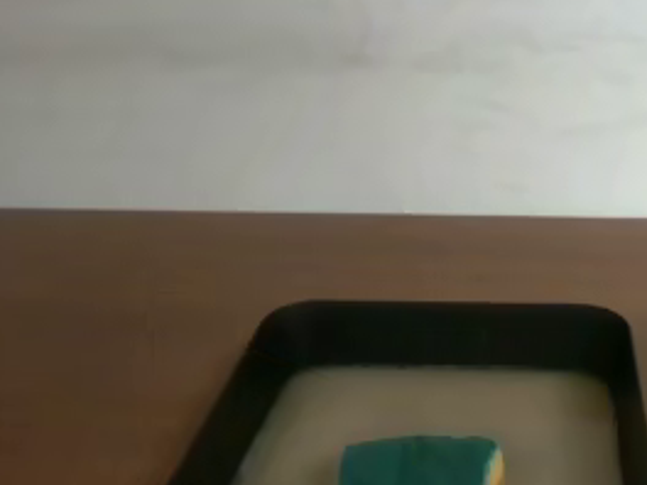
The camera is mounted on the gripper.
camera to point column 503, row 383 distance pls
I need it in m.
0.403 m
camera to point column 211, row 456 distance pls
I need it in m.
0.349 m
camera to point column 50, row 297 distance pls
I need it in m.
0.571 m
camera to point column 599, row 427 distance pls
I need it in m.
0.358 m
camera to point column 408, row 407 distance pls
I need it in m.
0.395 m
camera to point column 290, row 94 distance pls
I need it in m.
0.626 m
